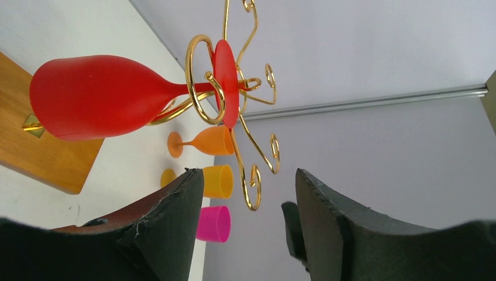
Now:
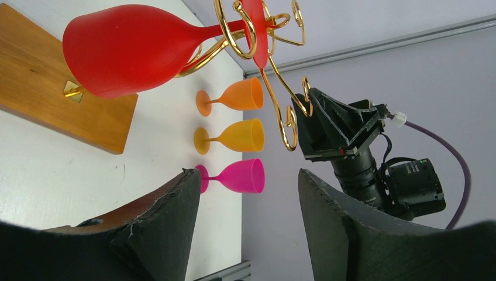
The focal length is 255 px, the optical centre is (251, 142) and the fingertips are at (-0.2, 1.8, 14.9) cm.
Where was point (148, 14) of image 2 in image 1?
[124, 67]
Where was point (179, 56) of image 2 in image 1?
[151, 108]
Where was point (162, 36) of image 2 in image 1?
[137, 88]
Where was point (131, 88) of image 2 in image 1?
[98, 134]
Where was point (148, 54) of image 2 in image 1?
[119, 104]
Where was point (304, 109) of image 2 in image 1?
[270, 166]
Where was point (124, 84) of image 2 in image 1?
[91, 129]
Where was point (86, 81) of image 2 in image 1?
[50, 123]
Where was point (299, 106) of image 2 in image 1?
[266, 162]
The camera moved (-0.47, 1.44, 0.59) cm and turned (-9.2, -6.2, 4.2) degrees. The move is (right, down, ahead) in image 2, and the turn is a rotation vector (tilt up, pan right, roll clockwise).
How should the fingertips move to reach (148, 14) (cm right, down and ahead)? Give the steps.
Match in image 1: (124, 67)
Lens distortion: small
Corrected for the turn = (124, 67) rotated by (9.2, 6.2, -4.2) degrees = (144, 34)
Parallax in y = 34 - 14 = 20 px
Pixels from centre = 34 - 142 = -108 px
Depth = (focal length · move down - pixels from centre · move ahead) / parallax = (255 · 1.44 - (-108) · 0.59) / 20 = (367.2 - (-63.72)) / 20 = 430.92 / 20 = 21.5 cm
Right of the camera ≈ -8.9 cm
Down from the camera ≈ -10.9 cm
From the fingertips = (right, down, depth) - fingertips = (-8.9, -10.9, 21.5) - (-0.2, 1.8, 14.9) = (-8.7, -12.7, 6.6) cm
Between the fingers? no
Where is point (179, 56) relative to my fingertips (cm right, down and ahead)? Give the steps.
Match in image 1: (151, 108)
Lens distortion: small
Corrected for the turn = (151, 108) rotated by (9.2, 6.2, -4.2) degrees = (175, 74)
Parallax in y = 74 - 56 = 18 px
Pixels from centre = 74 - 142 = -68 px
Depth = (focal length · move down - pixels from centre · move ahead) / parallax = (255 · 1.44 - (-68) · 0.59) / 18 = (367.2 - (-40.12)) / 18 = 407.32 / 18 = 22.6 cm
Right of the camera = (x - centre x) · depth / focal length = (179 - 251) · 22.6 / 255 = -6.4 cm
Down from the camera = (y - centre y) · depth / focal length = (56 - 142) · 22.6 / 255 = -7.6 cm
From the fingertips = (right, down, depth) - fingertips = (-6.4, -7.6, 22.6) - (-0.2, 1.8, 14.9) = (-6.2, -9.4, 7.7) cm
Between the fingers? no
